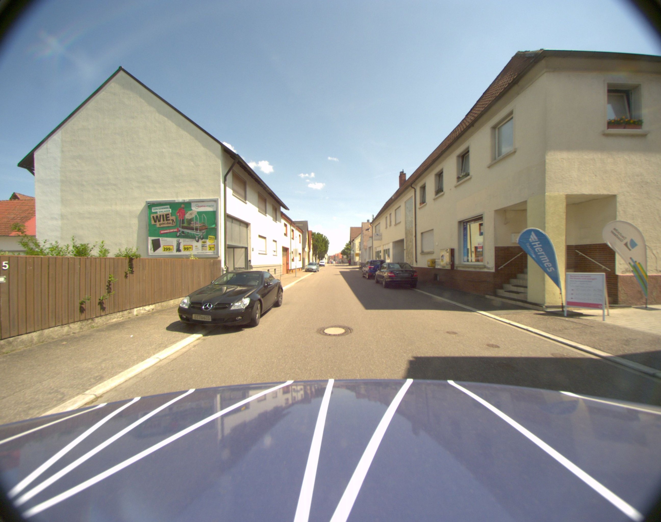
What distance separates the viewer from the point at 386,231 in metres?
25.5

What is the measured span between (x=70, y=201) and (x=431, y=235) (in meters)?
19.7

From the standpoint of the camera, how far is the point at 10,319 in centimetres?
390

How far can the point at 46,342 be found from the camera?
4365mm

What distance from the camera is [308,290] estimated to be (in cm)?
1305

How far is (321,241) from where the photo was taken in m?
49.3

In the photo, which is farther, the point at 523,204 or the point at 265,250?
the point at 265,250

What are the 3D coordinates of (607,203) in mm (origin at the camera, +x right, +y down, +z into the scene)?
(7992, -1735, 6729)

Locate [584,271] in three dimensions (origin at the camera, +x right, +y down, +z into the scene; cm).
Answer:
(800, 26, 734)

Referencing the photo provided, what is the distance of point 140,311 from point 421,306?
8.83 meters

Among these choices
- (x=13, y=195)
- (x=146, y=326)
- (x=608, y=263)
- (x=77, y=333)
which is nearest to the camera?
(x=77, y=333)

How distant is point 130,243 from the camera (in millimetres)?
11647

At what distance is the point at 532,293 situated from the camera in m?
6.91

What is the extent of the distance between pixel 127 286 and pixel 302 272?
26419 mm

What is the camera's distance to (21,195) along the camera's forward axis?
24919 millimetres

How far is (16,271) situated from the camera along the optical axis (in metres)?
3.98

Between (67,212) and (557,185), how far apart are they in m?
20.6

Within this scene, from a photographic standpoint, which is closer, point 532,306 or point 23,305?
point 23,305

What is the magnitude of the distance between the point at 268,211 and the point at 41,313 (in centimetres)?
1569

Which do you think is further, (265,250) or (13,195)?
(13,195)

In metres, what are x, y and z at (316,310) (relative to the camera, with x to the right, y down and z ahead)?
(-0.52, 1.58, 7.86)

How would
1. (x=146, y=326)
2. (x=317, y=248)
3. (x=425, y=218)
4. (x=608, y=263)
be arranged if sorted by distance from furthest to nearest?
(x=317, y=248) → (x=425, y=218) → (x=608, y=263) → (x=146, y=326)

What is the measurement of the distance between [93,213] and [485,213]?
18303 mm
